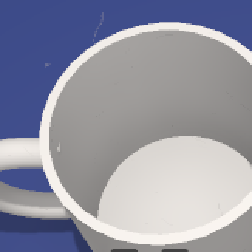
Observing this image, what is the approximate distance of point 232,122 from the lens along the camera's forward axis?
28.0cm

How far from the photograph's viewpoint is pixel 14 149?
0.780 ft

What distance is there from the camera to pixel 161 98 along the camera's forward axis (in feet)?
0.913

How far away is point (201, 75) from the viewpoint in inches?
10.20
